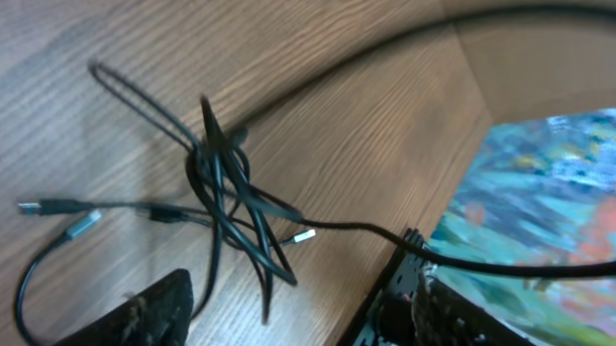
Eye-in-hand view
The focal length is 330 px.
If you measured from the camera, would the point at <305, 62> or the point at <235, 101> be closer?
The point at <235, 101>.

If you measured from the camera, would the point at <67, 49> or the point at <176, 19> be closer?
The point at <67, 49>.

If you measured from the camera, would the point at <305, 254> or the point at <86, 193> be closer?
The point at <86, 193>.

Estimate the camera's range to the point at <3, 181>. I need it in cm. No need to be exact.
27 centimetres.

